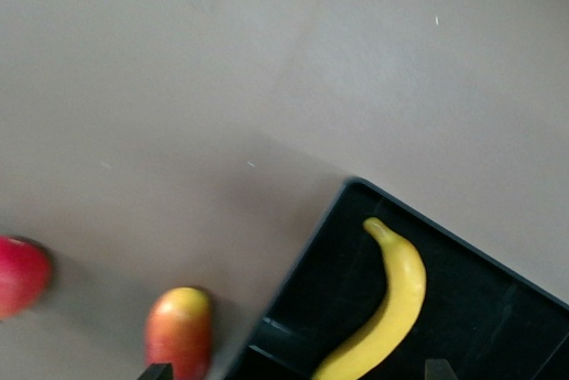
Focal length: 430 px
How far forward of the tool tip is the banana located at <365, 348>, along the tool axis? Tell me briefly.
To be level with the banana located at <365, 348>, the gripper must still advance 255 mm.
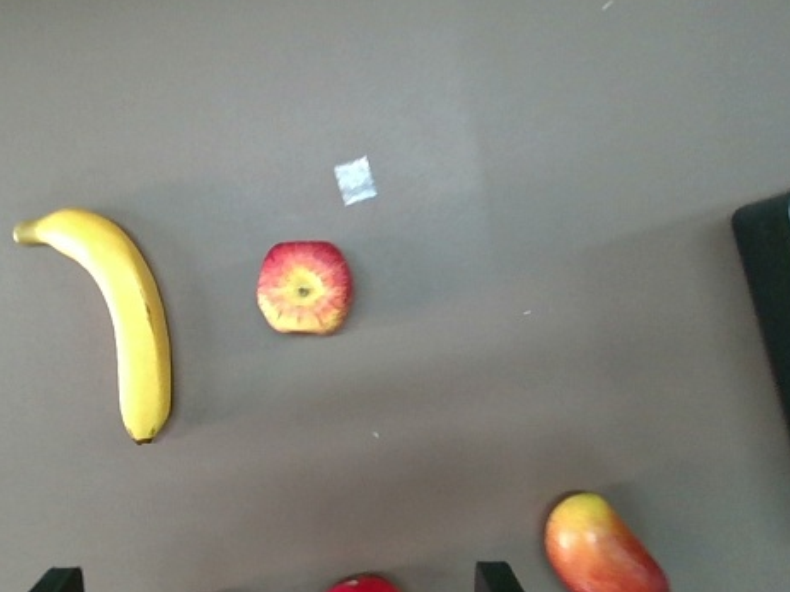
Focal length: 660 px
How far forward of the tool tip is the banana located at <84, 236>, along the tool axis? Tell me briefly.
To be level with the banana located at <84, 236>, the gripper must still advance 327 mm.
